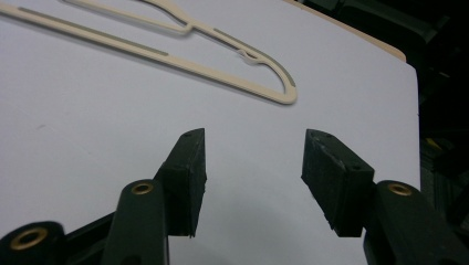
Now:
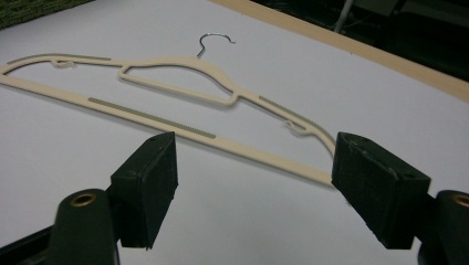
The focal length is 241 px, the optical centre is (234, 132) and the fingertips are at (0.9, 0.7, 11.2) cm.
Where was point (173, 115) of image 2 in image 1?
[122, 35]
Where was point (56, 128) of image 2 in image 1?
out of view
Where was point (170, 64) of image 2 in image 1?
out of view
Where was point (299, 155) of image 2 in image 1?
[250, 77]
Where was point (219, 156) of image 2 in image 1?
[171, 72]
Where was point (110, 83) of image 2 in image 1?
[48, 2]
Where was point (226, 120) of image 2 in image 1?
[179, 45]
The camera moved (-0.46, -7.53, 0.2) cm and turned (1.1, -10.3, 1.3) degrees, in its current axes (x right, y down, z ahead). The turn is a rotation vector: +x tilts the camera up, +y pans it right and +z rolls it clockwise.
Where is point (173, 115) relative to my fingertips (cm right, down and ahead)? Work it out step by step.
Match in image 1: (122, 35)
Lens distortion: small
Without the rotation = (122, 35) rotated by (-1.1, 10.3, -1.3) degrees = (170, 48)
Parallax in y = 48 - 115 = -67 px
Pixels from centre = 48 - 132 = -84 px
Depth = (focal length * move down - pixels from centre * move ahead) / parallax = (241 * (-7.53) - (-84) * 0.2) / (-67) = (-1814.73 - (-16.8)) / (-67) = -1797.93 / (-67) = 26.8 cm
Right of the camera = (x - centre x) * depth / focal length = (173 - 234) * 26.8 / 241 = -6.8 cm
Down from the camera = (y - centre y) * depth / focal length = (115 - 132) * 26.8 / 241 = -1.9 cm
From the fingertips = (right, down, depth) - fingertips = (-6.8, -1.9, 26.8) - (0.9, 0.7, 11.2) = (-7.7, -2.6, 15.6) cm
Between the fingers? no
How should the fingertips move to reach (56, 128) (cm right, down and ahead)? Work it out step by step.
Match in image 1: out of view, so can't triangulate
Estimated depth: about 24.8 cm
Right of the camera = (x - centre x) * depth / focal length = (56 - 234) * 24.8 / 241 = -18.3 cm
Down from the camera = (y - centre y) * depth / focal length = (128 - 132) * 24.8 / 241 = -0.4 cm
From the fingertips = (right, down, depth) - fingertips = (-18.3, -0.4, 24.8) - (0.9, 0.7, 11.2) = (-19.2, -1.1, 13.6) cm
Between the fingers? no
